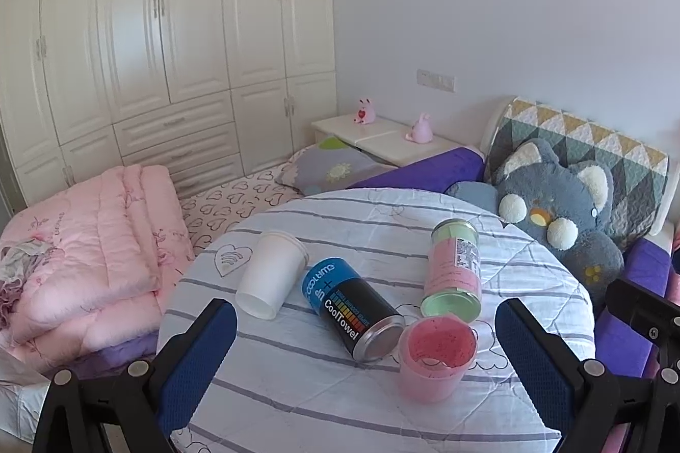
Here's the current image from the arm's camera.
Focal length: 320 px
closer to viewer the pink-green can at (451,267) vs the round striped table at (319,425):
round striped table
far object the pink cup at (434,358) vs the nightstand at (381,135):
nightstand
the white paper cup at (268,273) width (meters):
0.064
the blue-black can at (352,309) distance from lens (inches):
11.6
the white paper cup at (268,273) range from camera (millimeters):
345
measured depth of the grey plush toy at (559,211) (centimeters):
79.2
